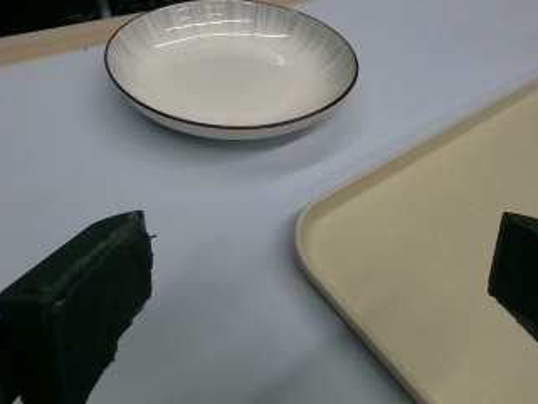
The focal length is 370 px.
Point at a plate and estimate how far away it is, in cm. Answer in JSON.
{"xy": [234, 69], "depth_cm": 30.6}
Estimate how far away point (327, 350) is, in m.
0.17
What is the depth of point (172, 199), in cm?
21.8
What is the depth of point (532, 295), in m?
0.08
